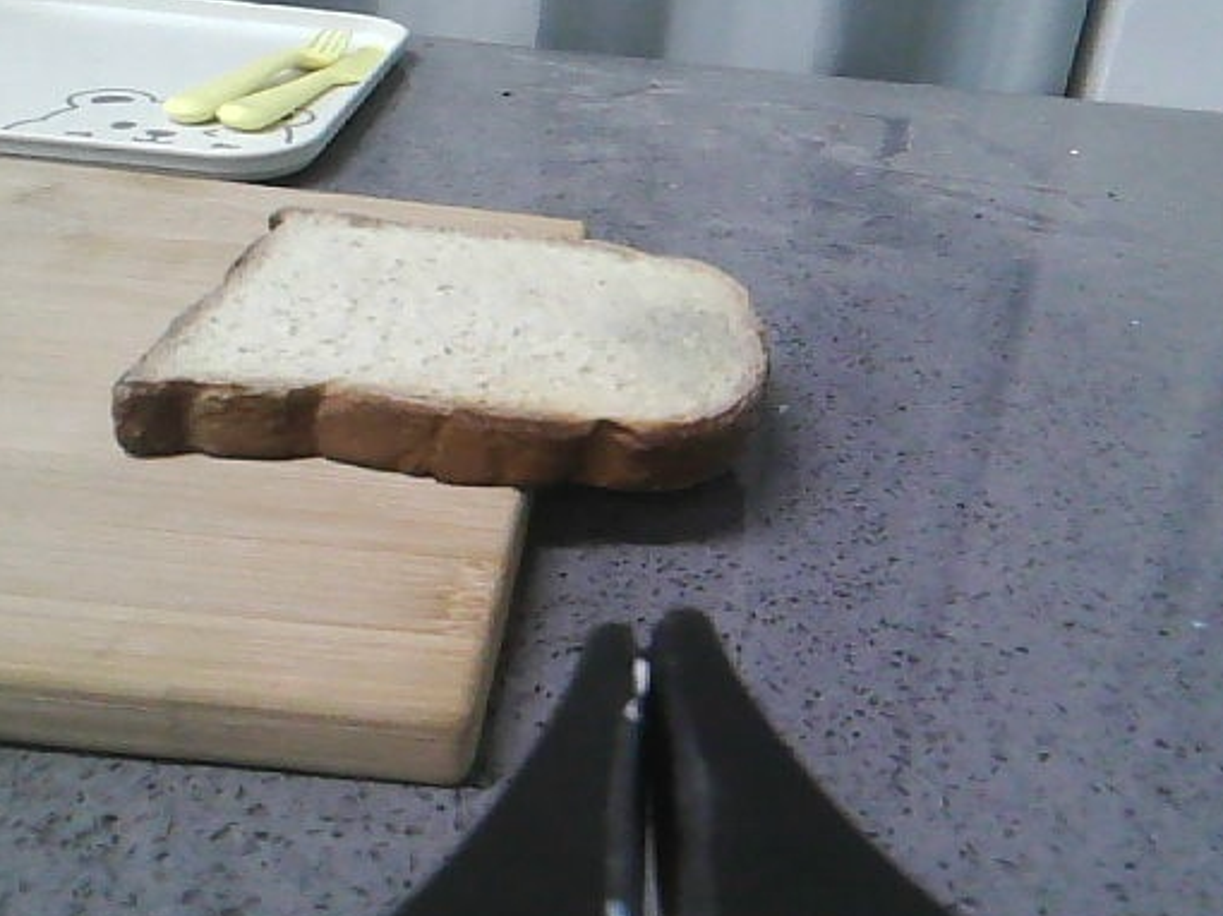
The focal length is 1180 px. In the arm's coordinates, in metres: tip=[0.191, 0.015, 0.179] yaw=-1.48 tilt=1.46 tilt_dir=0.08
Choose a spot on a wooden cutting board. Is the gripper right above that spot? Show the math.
Wooden cutting board: pixel (145, 511)
Spot straight below the gripper: below the image
Offset right in the image ≈ -0.098 m
Offset up in the image ≈ 0.109 m
Image right, in the arm's axes = (cos(yaw), sin(yaw)) = (cos(-1.48), sin(-1.48)) = (0.091, -0.996)
Image up, in the arm's axes = (-sin(yaw), cos(yaw)) = (0.996, 0.091)
Move = offset right × image right + offset up × image up = -0.098 × (0.091, -0.996) + 0.109 × (0.996, 0.091) = (0.100, 0.108) m
New position = tip + move = (0.191, 0.015) + (0.100, 0.108) = (0.291, 0.123) m
Length of the move = √(0.100² + 0.108²) = 0.147 m
Lined up (within 0.02 m)? 0.147 ≥ 0.02, so no
